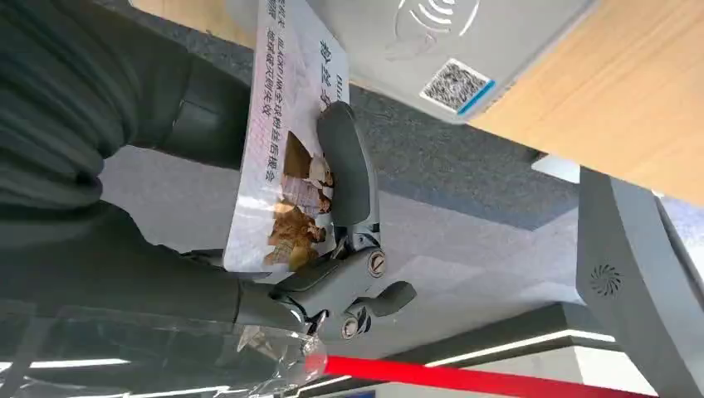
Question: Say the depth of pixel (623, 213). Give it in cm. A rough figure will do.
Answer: Around 104 cm.

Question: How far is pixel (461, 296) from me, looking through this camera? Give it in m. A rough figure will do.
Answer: Pixel (461, 296) sits about 2.70 m away.

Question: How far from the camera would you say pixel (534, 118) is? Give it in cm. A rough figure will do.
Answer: Estimated at 21 cm.

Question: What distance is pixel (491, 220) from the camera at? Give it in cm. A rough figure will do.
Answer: That's 175 cm.

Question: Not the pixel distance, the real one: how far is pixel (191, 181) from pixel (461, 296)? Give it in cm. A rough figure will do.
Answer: About 206 cm apart.

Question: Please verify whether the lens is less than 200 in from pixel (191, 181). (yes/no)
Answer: Yes.

